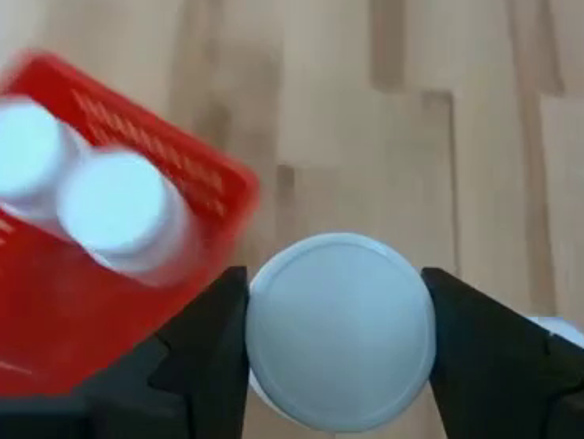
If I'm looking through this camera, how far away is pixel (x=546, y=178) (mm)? 250 millimetres
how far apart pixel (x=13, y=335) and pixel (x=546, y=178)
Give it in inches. 10.3 inches
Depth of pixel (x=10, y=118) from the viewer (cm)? 17.9 centimetres
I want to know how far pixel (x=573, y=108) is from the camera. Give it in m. 0.259 metres
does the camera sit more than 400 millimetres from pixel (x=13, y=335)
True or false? False
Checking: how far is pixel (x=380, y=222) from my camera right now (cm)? 24.5 centimetres
